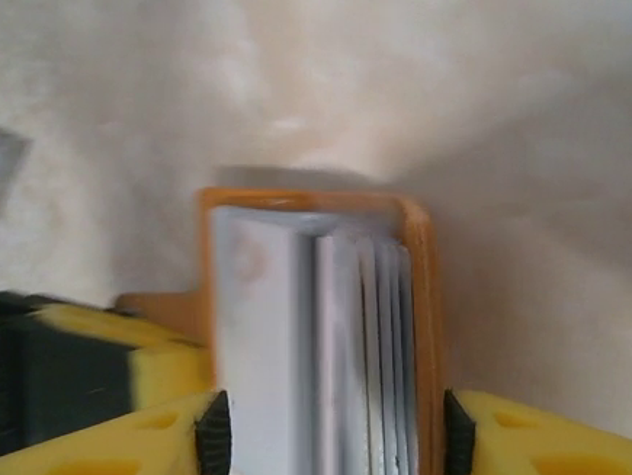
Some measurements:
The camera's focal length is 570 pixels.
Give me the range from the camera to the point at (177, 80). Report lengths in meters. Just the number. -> 0.229
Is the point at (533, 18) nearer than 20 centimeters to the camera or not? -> yes
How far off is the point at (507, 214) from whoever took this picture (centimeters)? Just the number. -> 13.2
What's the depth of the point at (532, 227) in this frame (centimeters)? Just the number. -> 12.8
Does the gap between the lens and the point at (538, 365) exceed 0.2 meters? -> no
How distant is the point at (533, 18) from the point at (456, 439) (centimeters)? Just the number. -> 9.1
